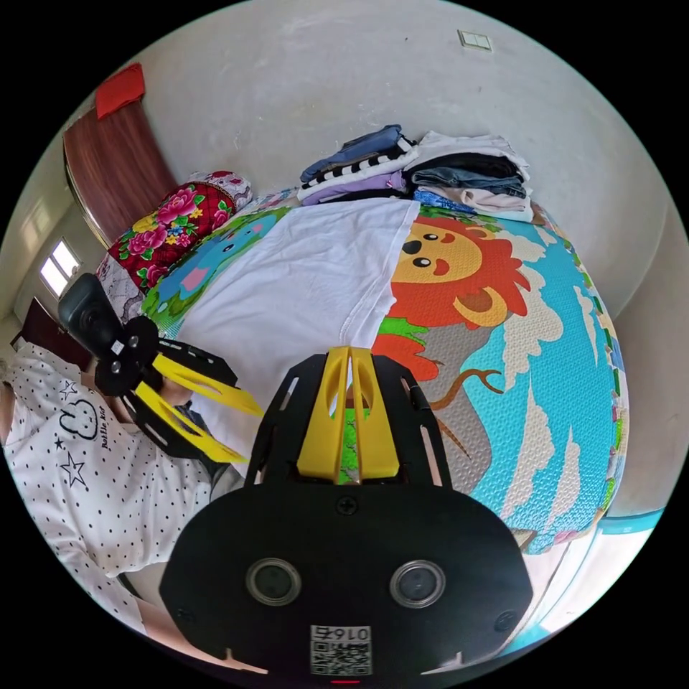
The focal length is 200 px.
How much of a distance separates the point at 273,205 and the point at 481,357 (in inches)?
43.75

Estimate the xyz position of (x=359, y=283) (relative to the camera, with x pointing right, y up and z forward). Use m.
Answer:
(0.022, 0.105, 0.320)

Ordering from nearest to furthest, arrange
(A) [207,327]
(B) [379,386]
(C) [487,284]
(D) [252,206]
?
(B) [379,386] < (C) [487,284] < (A) [207,327] < (D) [252,206]

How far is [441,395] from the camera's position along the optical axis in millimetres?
200

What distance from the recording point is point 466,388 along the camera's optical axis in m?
0.197

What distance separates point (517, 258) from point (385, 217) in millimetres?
310

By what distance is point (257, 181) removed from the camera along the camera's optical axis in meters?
0.932

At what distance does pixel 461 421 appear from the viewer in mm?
180

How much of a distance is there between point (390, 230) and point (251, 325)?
34.4 centimetres

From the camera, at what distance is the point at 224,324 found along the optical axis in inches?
13.53

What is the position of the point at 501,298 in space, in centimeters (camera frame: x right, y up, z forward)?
(23.6, 7.6, 24.8)

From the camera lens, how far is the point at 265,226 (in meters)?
0.652

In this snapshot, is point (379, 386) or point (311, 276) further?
point (311, 276)

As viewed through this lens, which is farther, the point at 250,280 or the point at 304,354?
the point at 250,280

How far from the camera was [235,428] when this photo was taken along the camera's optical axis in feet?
0.768

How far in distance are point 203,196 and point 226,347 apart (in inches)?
44.02

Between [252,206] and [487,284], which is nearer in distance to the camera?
[487,284]

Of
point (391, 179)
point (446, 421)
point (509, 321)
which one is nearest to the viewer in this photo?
point (446, 421)

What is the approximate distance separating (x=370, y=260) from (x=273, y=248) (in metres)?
0.287

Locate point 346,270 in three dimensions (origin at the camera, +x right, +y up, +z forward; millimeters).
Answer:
(-1, 141, 348)

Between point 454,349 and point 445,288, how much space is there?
110 mm

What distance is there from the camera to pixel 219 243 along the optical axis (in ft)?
2.265

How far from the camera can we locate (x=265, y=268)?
0.409 metres
